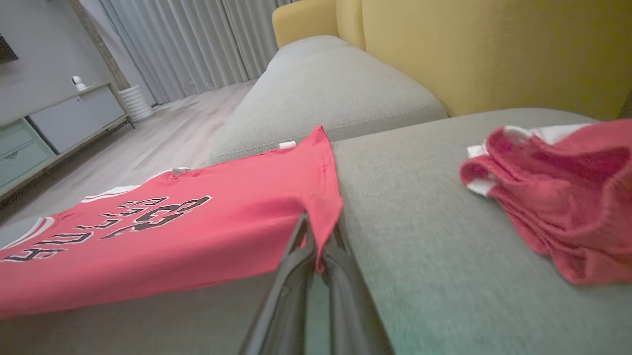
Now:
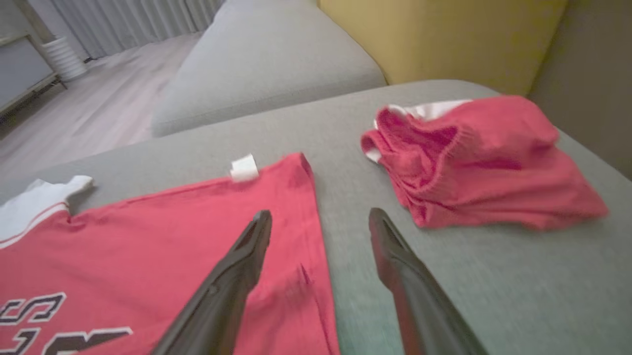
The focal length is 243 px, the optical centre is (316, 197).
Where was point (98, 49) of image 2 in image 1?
[163, 95]
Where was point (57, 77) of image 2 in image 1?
[128, 118]
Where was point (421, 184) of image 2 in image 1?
[575, 224]
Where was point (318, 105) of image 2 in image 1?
[387, 135]
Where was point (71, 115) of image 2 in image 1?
[136, 150]
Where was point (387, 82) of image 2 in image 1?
[448, 114]
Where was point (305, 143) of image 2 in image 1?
[382, 174]
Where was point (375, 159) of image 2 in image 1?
[482, 191]
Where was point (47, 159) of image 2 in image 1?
[110, 188]
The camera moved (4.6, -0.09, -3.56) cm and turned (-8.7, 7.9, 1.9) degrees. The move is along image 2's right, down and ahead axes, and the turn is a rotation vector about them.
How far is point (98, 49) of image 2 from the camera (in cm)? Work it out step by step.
Match in image 1: (163, 95)
Lens distortion: too large to triangulate
Estimated depth ≈ 296.5 cm
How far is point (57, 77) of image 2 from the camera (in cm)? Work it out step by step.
Match in image 1: (128, 118)
Lens distortion: too large to triangulate
Estimated depth ≈ 218.3 cm
